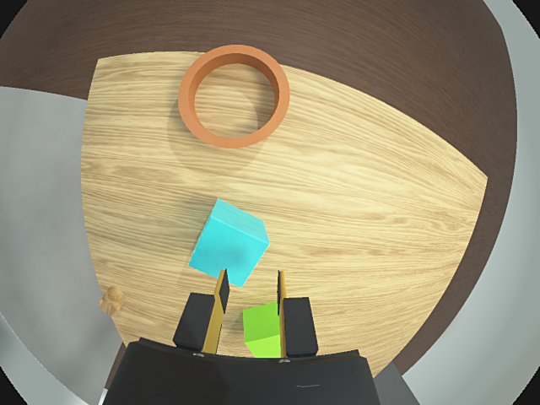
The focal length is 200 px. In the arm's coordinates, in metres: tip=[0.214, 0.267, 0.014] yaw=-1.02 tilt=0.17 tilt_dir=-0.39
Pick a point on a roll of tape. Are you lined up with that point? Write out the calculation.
Roll of tape: pixel (233, 58)
Going straight down, the gripper lands at: (250, 257)
Offset right in the picture ~ -0.014 m
Offset up in the picture ~ 0.170 m
Picture right, in the arm's axes = (cos(yaw), sin(yaw)) = (cos(-1.02), sin(-1.02)) = (0.523, -0.852)
Picture up, in the arm's axes = (-sin(yaw), cos(yaw)) = (0.852, 0.523)
Move = offset right * picture right + offset up * picture up = -0.014 * (0.523, -0.852) + 0.170 * (0.852, 0.523) = (0.138, 0.101) m
Target = tip + move = (0.214, 0.267) + (0.138, 0.101) = (0.352, 0.368) m
Length of the move = sqrt(0.138**2 + 0.101**2) = 0.171 m
Lined up (within 0.02 m)? 0.171 >= 0.02, so no
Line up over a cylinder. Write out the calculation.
Cylinder: pixel (111, 300)
Going straight down, the gripper lands at: (250, 257)
Offset right in the picture ~ -0.190 m
Offset up in the picture ~ -0.092 m
Picture right, in the arm's axes = (cos(yaw), sin(yaw)) = (cos(-1.02), sin(-1.02)) = (0.523, -0.852)
Picture up, in the arm's axes = (-sin(yaw), cos(yaw)) = (0.852, 0.523)
Move = offset right * picture right + offset up * picture up = -0.190 * (0.523, -0.852) + (-0.092) * (0.852, 0.523) = (-0.178, 0.114) m
Target = tip + move = (0.214, 0.267) + (-0.178, 0.114) = (0.036, 0.381) m
Length of the move = sqrt((-0.178)**2 + 0.114**2) = 0.211 m
Lined up already (within 0.02 m)? 0.211 >= 0.02, so no
